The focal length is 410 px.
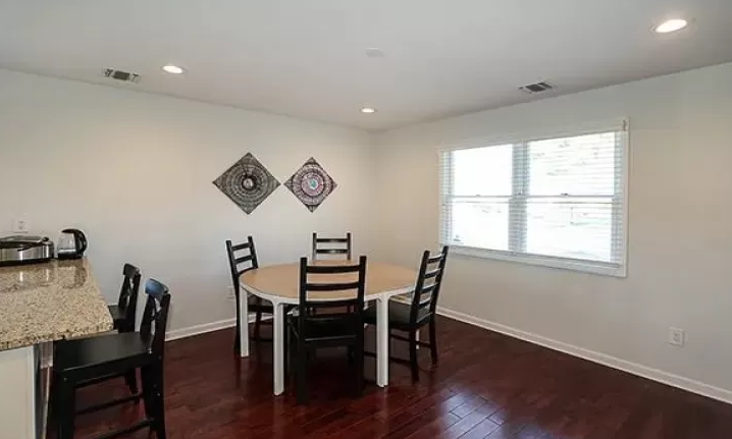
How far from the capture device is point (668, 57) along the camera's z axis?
267 centimetres

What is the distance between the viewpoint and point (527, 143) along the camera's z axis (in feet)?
12.9

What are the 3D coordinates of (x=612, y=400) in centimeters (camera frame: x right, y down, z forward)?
(168, 124, 279)

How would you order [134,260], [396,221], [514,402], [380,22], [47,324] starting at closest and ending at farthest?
[47,324]
[380,22]
[514,402]
[134,260]
[396,221]

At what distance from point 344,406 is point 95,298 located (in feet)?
5.27

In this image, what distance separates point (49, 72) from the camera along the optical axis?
10.4ft

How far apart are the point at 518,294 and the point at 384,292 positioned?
1.73 meters

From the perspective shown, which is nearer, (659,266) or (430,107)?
(659,266)

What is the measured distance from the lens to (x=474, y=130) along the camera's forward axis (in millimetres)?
4372

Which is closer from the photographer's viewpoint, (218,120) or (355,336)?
(355,336)

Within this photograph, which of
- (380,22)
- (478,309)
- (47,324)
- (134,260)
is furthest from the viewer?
(478,309)

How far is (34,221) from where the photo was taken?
3233mm

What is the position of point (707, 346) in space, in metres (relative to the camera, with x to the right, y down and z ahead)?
(2.41, 0.90, 2.88)

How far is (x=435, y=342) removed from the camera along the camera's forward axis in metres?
3.71

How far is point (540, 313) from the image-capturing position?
385cm

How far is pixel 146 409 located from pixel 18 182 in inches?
82.4

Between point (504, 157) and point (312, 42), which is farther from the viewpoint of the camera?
point (504, 157)

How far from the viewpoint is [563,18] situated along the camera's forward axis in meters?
2.12

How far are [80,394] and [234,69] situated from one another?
2495mm

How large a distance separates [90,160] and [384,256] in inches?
135

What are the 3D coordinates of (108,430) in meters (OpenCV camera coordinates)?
(-1.49, 1.23, 2.40)

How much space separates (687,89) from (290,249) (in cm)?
386

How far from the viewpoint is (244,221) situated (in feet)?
14.3
